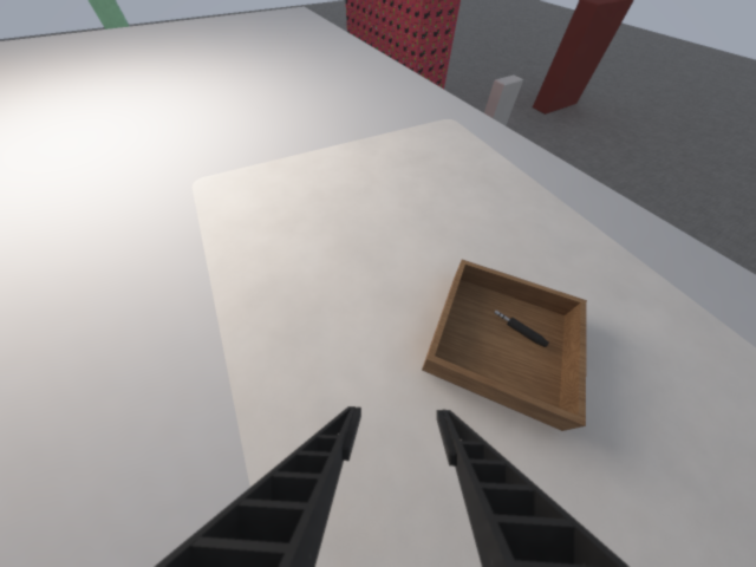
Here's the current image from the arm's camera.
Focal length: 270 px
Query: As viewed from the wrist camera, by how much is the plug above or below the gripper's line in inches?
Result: 0.5 inches up
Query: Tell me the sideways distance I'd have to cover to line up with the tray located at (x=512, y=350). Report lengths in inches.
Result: 3.7 inches to the right
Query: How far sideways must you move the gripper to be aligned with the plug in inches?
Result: 4.2 inches to the right
